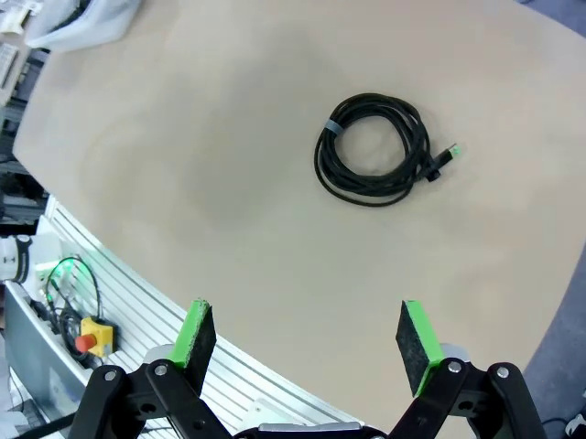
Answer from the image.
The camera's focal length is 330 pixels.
How far is the surface at (398, 100) from me, looking through this camera? Answer: Around 342 mm.
the depth at the surface at (111, 269)? Answer: 705 mm.
Ranking the surface at (466, 279) and the surface at (259, 161) by distance from the camera, which comes out farther? Answer: The surface at (259, 161), I'd say.
Depth to the surface at (431, 290), please. Answer: The surface at (431, 290) sits about 348 mm away.
i need the depth for the surface at (462, 32) Answer: Estimated at 340 mm.
I want to know how far the surface at (516, 259) is from the camera. Answer: It's roughly 317 mm from the lens.
